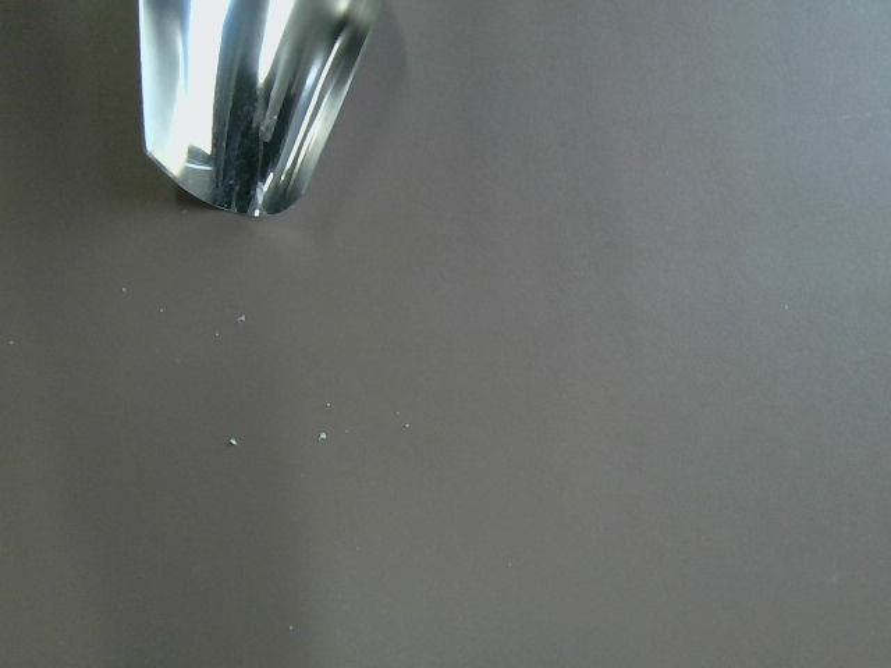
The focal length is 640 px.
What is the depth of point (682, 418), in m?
0.299
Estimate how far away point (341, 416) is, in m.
0.292
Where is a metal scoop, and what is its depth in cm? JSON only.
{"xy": [245, 77], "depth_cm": 26.8}
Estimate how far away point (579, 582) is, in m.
0.297
